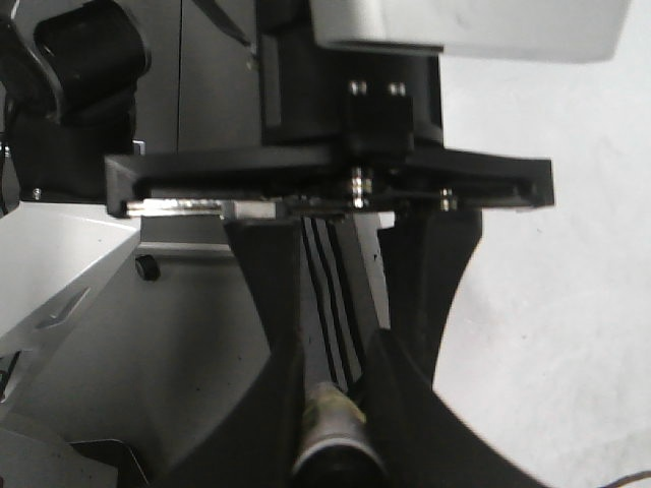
Give me the depth of the spot at (x=176, y=113). (Unit: cm) Answer: 117.2 cm
Range to the spot at (x=520, y=310), in cm? Answer: 29.5 cm
Who's farther from the camera here, the spot at (x=183, y=388) or the spot at (x=601, y=20)? Answer: the spot at (x=183, y=388)
Which one's further back, the spot at (x=175, y=380) or the spot at (x=327, y=49)? Answer: the spot at (x=175, y=380)
Need depth of the spot at (x=158, y=467) from the camera. (Unit: cm) Answer: 99.7 cm
Work out how far the spot at (x=176, y=113) is from the spot at (x=183, y=388). (Unit: cm) Answer: 63.2 cm
